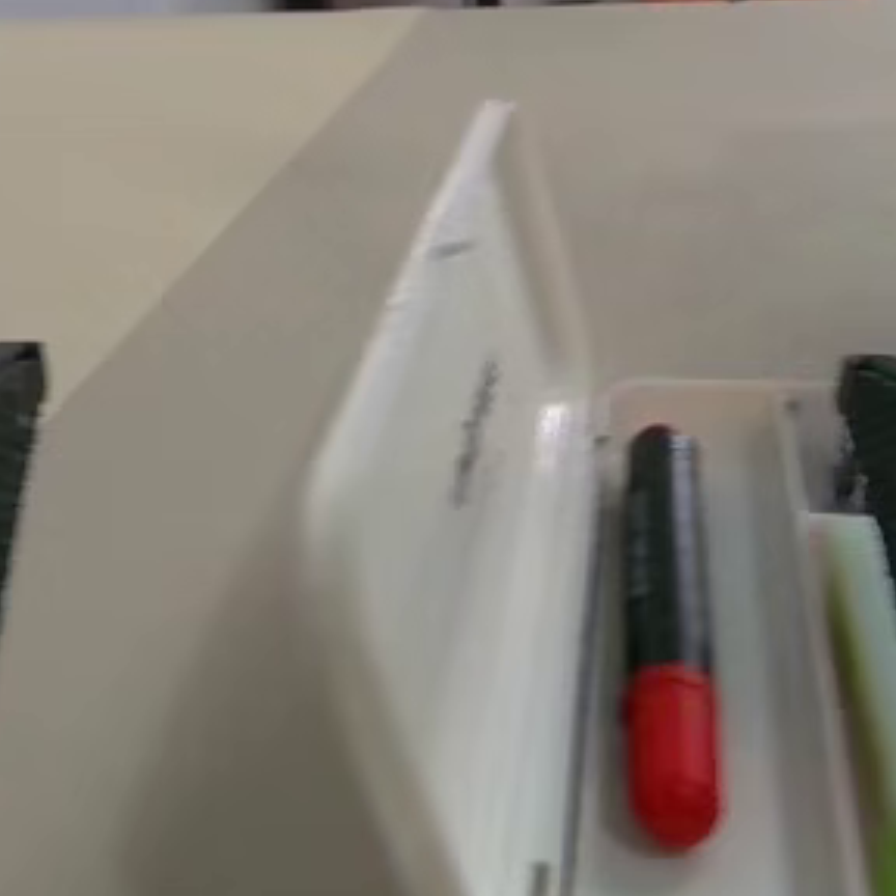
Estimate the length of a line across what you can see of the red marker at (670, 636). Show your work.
Actual size ≈ 1.7 cm
Edges: (625, 639), (709, 635)
Size in pixels = sqrt((709 - 625)^2 + (639 - 635)^2) = 84 px
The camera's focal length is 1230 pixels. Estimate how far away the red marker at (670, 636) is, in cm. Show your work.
Distance from the camera = focal length * actual size / size in pixels = 1230 * 1.7 / 84 = 24.9 cm
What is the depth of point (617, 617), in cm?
26.9
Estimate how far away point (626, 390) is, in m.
0.345
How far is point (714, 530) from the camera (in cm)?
30.0
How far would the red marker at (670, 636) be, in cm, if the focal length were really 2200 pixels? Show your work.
Distance from the camera = focal length * actual size / size in pixels = 2200 * 1.7 / 84 = 44.5 cm
